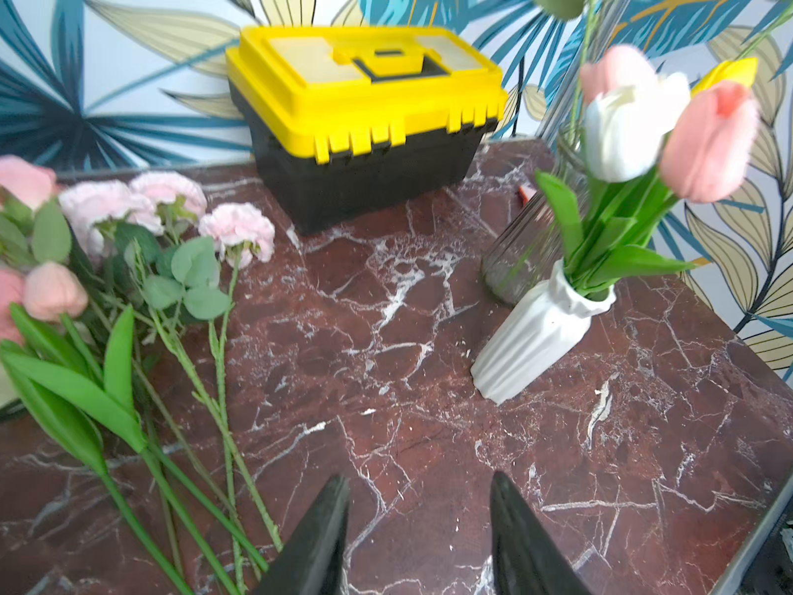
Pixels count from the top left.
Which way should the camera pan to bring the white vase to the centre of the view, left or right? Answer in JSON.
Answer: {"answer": "right"}
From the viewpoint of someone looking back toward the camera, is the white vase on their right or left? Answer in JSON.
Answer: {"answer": "left"}
